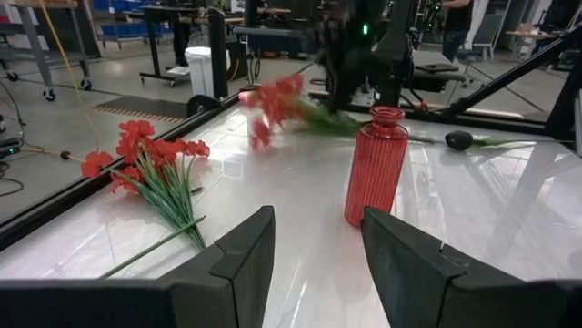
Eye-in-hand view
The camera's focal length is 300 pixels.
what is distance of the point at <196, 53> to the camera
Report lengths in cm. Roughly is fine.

325

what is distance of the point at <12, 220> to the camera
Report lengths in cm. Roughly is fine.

30

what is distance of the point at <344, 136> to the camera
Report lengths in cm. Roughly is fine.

59

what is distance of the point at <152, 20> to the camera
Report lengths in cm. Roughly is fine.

411

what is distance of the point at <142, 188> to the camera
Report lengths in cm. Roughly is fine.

35

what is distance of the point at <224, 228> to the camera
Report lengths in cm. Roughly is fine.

34

